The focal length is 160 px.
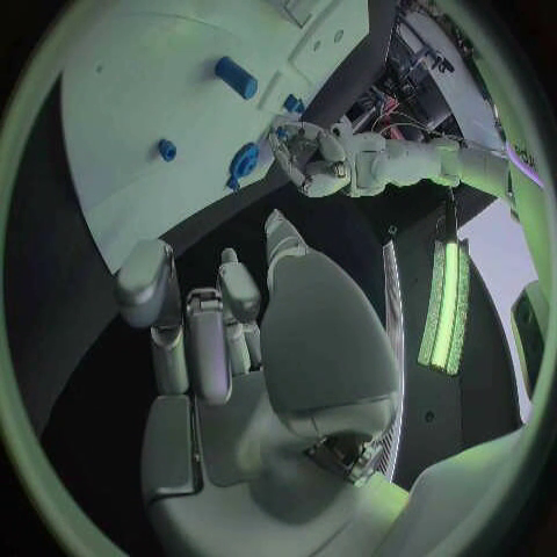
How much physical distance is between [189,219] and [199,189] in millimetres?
70

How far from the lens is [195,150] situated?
0.465ft

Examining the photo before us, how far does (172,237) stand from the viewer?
239 millimetres

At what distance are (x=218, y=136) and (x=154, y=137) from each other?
87mm

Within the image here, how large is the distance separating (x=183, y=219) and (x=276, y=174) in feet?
1.151

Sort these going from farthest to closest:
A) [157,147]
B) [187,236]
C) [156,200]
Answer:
[187,236]
[156,200]
[157,147]

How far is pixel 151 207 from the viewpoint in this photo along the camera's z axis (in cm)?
14.2

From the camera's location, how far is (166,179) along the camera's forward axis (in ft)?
0.443

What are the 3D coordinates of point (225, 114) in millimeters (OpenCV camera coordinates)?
(-54, -148, 134)

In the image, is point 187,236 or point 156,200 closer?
point 156,200

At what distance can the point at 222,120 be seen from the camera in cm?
13.7

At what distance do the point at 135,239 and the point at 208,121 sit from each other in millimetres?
142

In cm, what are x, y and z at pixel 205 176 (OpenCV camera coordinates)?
(-9.9, -11.9, 19.8)

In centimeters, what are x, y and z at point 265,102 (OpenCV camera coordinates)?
(-1.2, -19.0, 16.0)

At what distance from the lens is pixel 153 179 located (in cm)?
11.9

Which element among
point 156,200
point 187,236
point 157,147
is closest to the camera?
point 157,147

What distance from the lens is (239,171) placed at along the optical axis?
0.244 meters

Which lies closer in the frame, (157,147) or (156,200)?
(157,147)

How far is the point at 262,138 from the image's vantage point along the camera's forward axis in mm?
240

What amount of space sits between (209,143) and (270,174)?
318 millimetres

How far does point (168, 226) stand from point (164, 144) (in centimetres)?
13.3

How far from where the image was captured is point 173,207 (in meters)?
0.181
